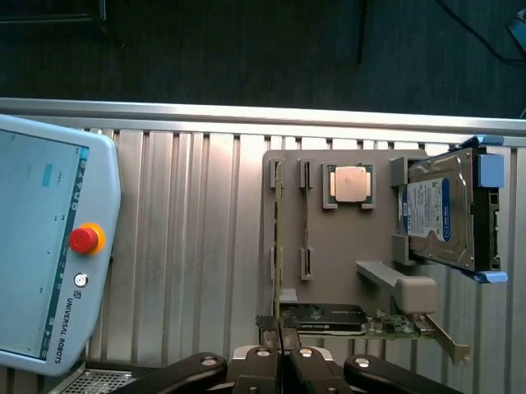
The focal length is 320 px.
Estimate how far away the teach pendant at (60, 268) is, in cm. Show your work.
Real size ~ 29.5 cm
Opposite edges: (60, 126), (60, 375)
Size in the image = 375 - 126 = 249 px
Depth = focal length * real size / size in the image = 320 * 29.5 / 249 = 37.9 cm
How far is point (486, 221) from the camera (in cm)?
25.9
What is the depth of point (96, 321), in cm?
41.4
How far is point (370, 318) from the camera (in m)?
0.353
